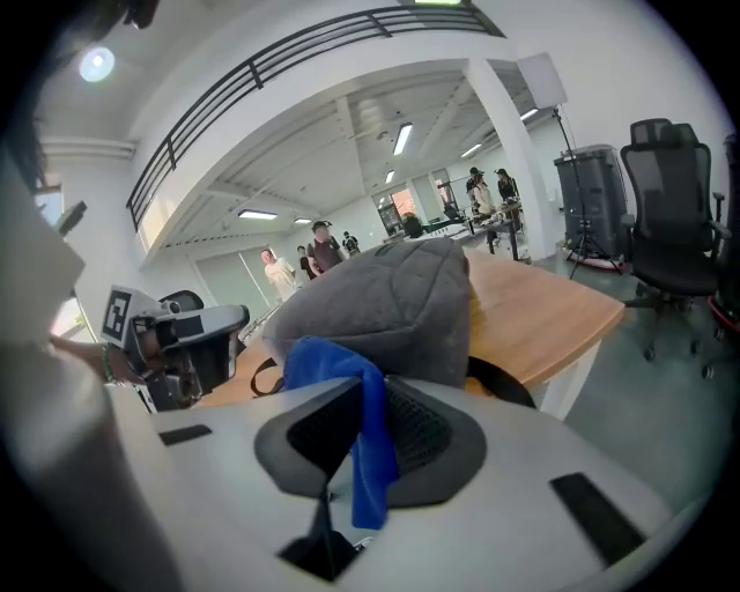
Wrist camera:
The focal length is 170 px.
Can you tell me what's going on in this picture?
A gripper holds a piece of blue fabric in front of a gray bag on a wooden table, in a large white room with a few people in the background and an office chair off to the right.
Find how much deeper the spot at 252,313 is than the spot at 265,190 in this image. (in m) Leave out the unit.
1.43
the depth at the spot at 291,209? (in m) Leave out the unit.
4.14
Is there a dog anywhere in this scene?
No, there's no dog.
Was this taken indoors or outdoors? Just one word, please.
Indoors
